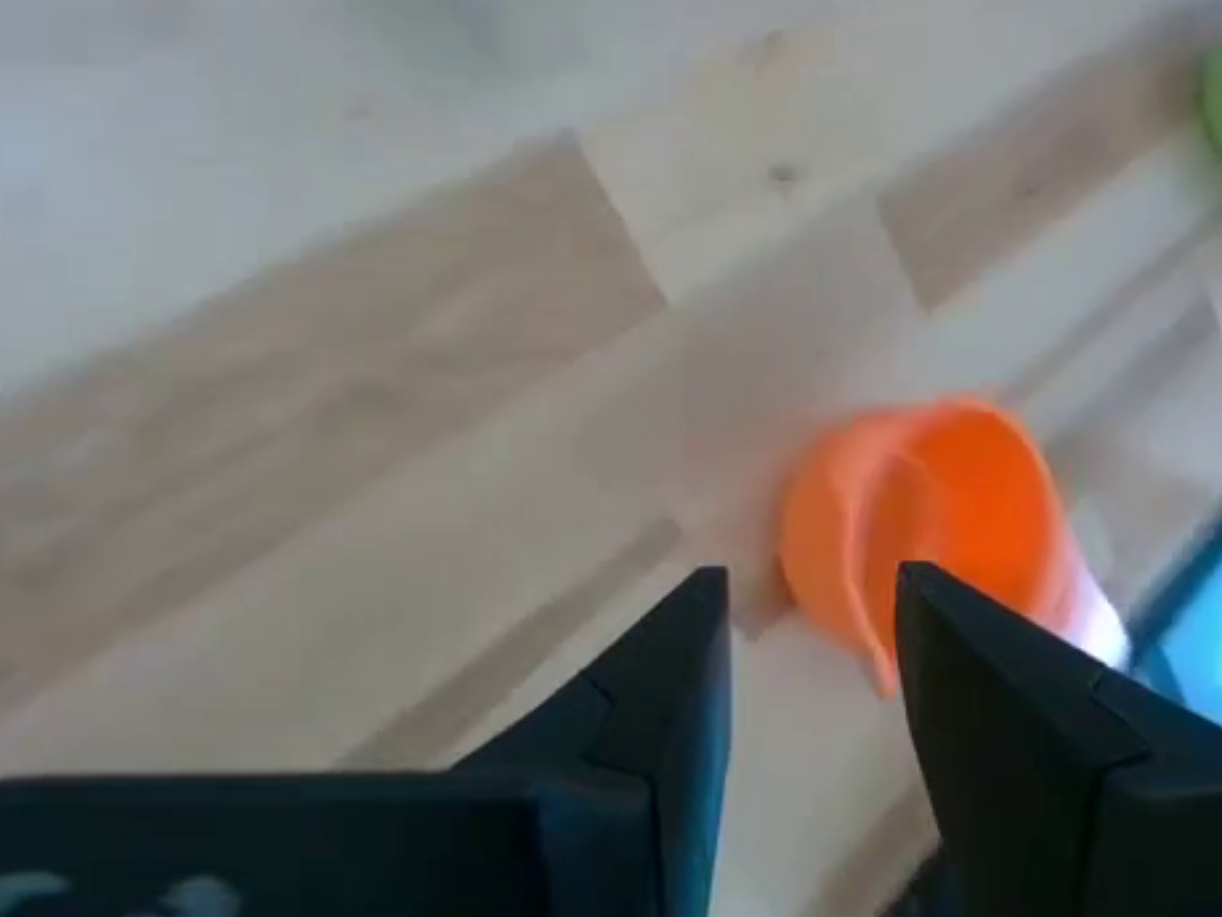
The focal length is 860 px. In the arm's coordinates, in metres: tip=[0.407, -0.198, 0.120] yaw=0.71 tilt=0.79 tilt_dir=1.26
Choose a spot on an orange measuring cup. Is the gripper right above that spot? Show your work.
Orange measuring cup: at (923, 485)
Where the gripper would land: (422, 545)
Gap right in the picture ~ 0.145 m
Gap up in the picture ~ 0.014 m
Picture right, in the arm's axes = (cos(yaw), sin(yaw)) = (cos(0.71), sin(0.71)) = (0.758, 0.652)
Picture up, in the arm's axes = (-sin(yaw), cos(yaw)) = (-0.652, 0.758)
Move = gap right * picture right + gap up * picture up = 0.145 * (0.758, 0.652) + 0.014 * (-0.652, 0.758) = (0.101, 0.105) m
Target = tip + move = (0.407, -0.198) + (0.101, 0.105) = (0.508, -0.093) m
Distance to move = sqrt(0.101**2 + 0.105**2) = 0.146 m
Lined up (within 0.02 m)? 0.146 >= 0.02, so no
